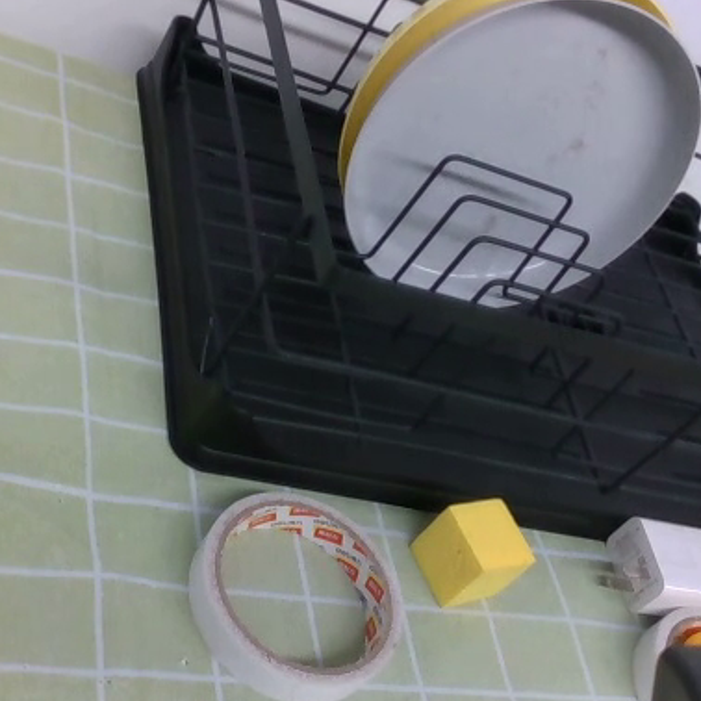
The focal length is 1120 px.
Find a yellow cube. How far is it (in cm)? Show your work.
Pixel: (473, 549)
Edge pixels: (424, 574), (518, 527)
Size in the image = sqrt((518 - 424)^2 + (574 - 527)^2) = 105 px
Physical size ≈ 5.0 cm
Depth = focal length * physical size / size in the image = 1120 * 5.0 / 105 = 53.3 cm
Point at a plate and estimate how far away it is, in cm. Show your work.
Pixel: (564, 95)
Edge pixels: (358, 102), (679, 182)
Size in the image = sqrt((679 - 358)^2 + (182 - 102)^2) = 331 px
Physical size ≈ 18.9 cm
Depth = focal length * physical size / size in the image = 1120 * 18.9 / 331 = 64.0 cm
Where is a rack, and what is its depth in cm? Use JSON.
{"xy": [614, 399], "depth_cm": 67.6}
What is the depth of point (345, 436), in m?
0.531
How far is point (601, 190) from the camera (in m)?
0.640
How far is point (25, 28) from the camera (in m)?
0.669
